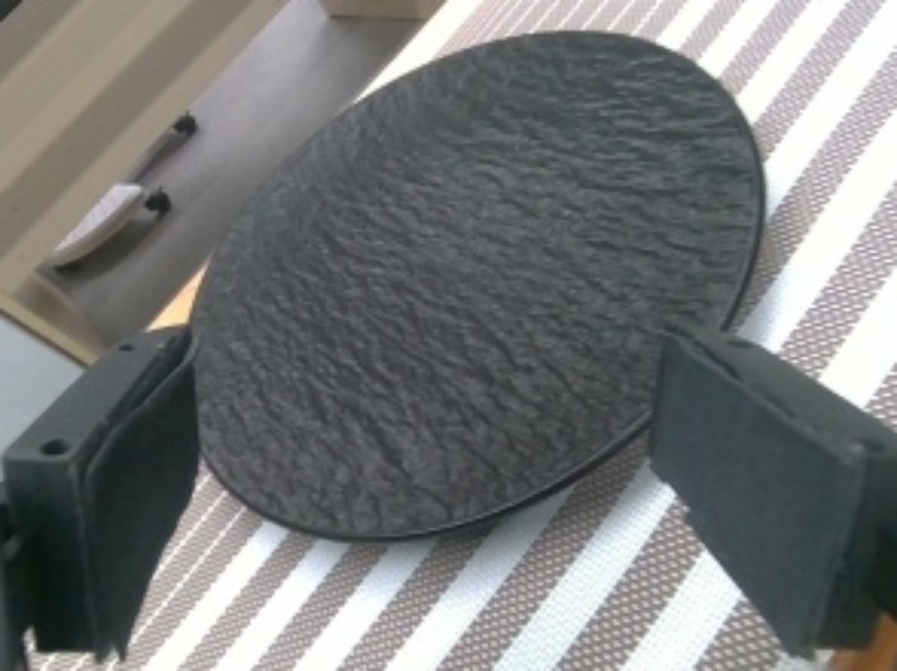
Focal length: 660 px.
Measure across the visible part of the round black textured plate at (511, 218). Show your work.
True span ≈ 19.5 cm
Edge pixels: (254, 505), (694, 65)
Span in the image = √((694 − 254)² + (505 − 65)²) = 622 px
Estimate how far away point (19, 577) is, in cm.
6.6
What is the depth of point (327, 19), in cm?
194.9
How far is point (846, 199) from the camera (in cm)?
18.2
